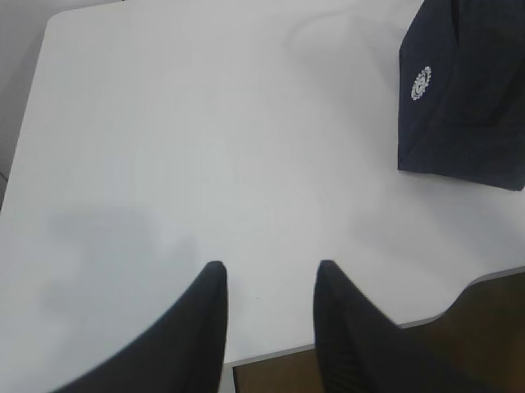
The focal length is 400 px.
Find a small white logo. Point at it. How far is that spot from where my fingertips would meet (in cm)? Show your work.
Where the fingertips would meet: at (271, 302), depth ~ 12.0 cm
Small white logo: at (422, 82), depth ~ 38.8 cm
Forward = object depth - fingertip depth = 38.8 - 12.0 = 26.8 cm
Right of the fingertips ~ 15.0 cm
Down from the fingertips ~ -13.2 cm
Straight-line distance = sqrt(forward**2 + right**2 + down**2) = sqrt(26.8**2 + 15.0**2 + (-13.2)**2) = 33.4 cm
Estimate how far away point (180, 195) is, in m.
0.43
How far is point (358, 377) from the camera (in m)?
0.07
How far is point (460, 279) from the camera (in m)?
0.35
